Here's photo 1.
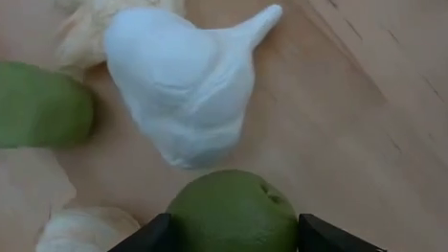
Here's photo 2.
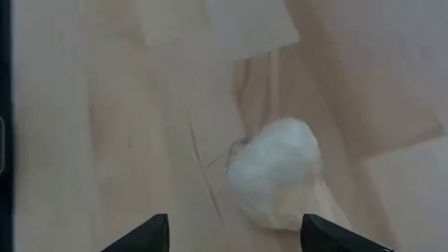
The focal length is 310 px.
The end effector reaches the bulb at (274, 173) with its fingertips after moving 1.6 centimeters to the right, 1.2 centimeters up and 2.1 centimeters forward.
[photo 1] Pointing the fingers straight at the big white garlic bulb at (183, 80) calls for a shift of 1.8 centimeters to the left and 4.9 centimeters up.
